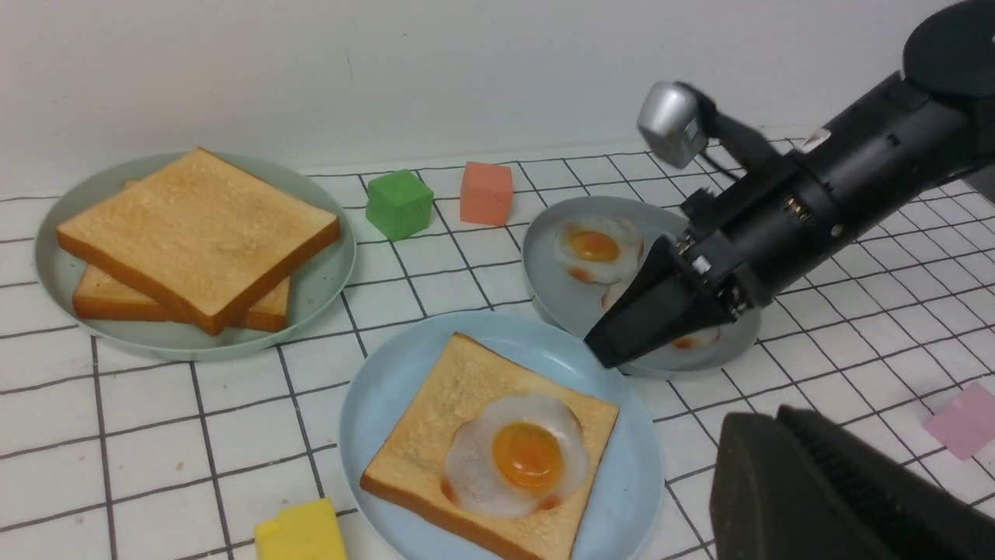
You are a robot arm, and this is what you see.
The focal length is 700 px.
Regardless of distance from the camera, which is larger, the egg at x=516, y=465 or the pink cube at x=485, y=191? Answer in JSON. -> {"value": "egg"}
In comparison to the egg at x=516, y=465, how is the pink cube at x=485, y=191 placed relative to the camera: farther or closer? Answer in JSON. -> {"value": "farther"}
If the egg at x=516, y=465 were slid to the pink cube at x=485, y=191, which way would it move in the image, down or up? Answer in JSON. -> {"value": "up"}
